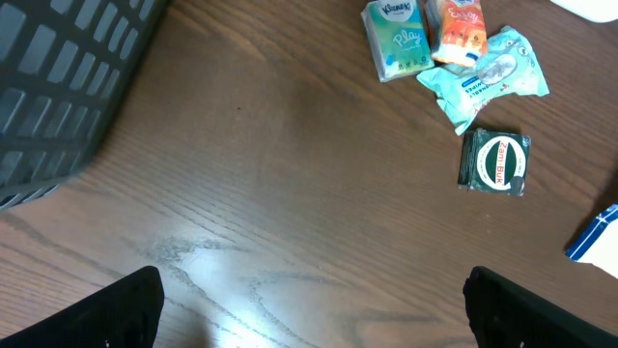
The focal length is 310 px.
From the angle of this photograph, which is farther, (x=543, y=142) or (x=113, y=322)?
(x=543, y=142)

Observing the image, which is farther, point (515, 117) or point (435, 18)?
point (515, 117)

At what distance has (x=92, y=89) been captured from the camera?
225mm

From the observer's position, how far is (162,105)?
30.3 centimetres

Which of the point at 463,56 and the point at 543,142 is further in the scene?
the point at 543,142

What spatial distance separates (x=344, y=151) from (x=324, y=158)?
0.071 feet

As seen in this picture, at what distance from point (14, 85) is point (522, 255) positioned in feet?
1.508

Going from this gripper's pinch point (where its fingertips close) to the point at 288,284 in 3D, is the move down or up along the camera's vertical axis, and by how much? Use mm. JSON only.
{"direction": "down", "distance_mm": 80}

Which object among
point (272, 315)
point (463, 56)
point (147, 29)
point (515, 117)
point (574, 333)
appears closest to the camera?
point (574, 333)

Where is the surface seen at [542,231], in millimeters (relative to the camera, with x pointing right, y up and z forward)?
(266, -65, 357)

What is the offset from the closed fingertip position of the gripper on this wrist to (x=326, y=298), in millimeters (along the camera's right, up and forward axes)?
(17, -96, 234)

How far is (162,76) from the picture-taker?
302 mm

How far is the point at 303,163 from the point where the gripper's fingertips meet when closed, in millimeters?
231

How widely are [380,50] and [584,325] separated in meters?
0.279

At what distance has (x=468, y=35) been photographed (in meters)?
0.286

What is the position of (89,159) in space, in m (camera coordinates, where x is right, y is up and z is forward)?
(-0.206, 0.014, 0.287)

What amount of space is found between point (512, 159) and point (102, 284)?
16.94 inches

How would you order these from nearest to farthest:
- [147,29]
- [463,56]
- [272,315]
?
[147,29], [463,56], [272,315]

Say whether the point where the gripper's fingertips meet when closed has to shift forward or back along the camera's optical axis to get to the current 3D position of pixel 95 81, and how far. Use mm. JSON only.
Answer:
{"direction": "forward", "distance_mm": 129}

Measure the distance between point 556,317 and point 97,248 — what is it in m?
0.353

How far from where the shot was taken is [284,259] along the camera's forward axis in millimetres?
323

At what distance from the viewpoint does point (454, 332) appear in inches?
13.70

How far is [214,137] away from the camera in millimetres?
310

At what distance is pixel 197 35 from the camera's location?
12.00 inches

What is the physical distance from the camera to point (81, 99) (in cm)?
21.8

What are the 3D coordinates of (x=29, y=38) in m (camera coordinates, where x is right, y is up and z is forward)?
(-0.138, 0.067, 0.152)

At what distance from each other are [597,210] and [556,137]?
10.1 cm
